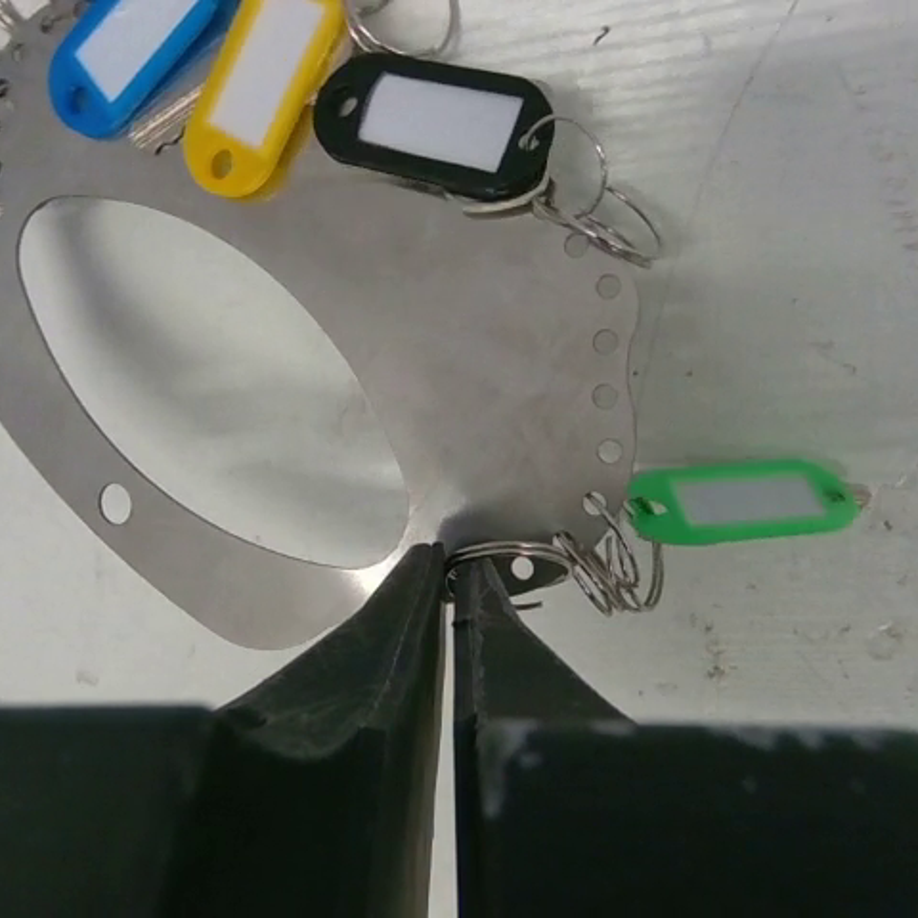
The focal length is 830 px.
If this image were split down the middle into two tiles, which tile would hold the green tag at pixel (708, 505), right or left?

right

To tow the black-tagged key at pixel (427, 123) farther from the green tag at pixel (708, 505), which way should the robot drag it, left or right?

left

